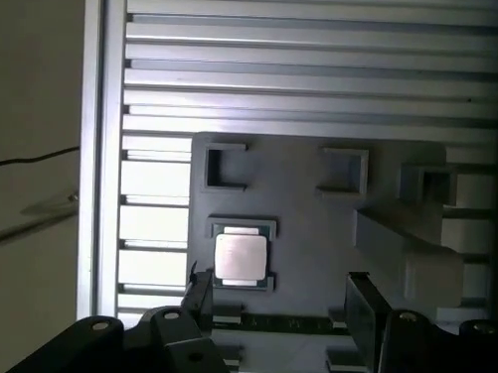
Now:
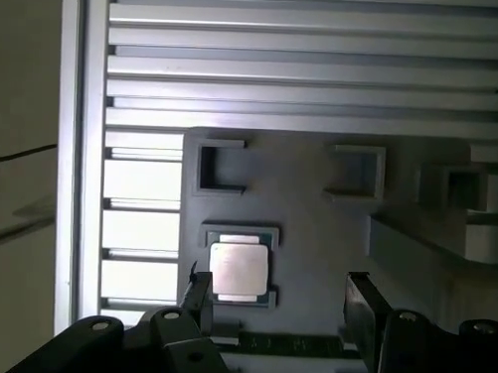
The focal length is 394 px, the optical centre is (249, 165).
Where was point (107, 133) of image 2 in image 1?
[124, 137]
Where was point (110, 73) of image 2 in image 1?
[127, 84]
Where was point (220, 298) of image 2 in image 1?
[224, 282]
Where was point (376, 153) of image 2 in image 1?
[360, 155]
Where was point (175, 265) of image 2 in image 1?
[184, 254]
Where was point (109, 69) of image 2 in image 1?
[126, 81]
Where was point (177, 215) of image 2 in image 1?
[186, 210]
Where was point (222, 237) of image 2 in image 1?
[226, 229]
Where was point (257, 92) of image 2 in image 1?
[257, 101]
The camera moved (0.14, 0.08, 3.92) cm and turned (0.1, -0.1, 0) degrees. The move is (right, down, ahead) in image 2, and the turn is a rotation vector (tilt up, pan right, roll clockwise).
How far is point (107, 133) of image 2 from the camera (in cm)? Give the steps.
Same point in image 1: (124, 137)
Lens distortion: small
Without the rotation = (124, 137) rotated by (-0.1, 0.1, 0) degrees = (125, 138)
Shift in x = 125 - 107 = 18 px
Pixels from centre = 125 - 249 = -124 px
Depth = (focal length * move right - pixels from centre * move ahead) / shift = (394 * 0.14 - (-124) * 3.92) / 18 = (55.16 - (-486.08)) / 18 = 541.24 / 18 = 30.1 cm
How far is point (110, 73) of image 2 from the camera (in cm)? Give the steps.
Same point in image 1: (127, 84)
Lens distortion: small
Without the rotation = (127, 84) rotated by (-0.1, 0.1, 0) degrees = (128, 85)
Shift in x = 128 - 110 = 18 px
Pixels from centre = 128 - 249 = -121 px
Depth = (focal length * move right - pixels from centre * move ahead) / shift = (394 * 0.14 - (-121) * 3.92) / 18 = (55.16 - (-474.32)) / 18 = 529.48 / 18 = 29.4 cm
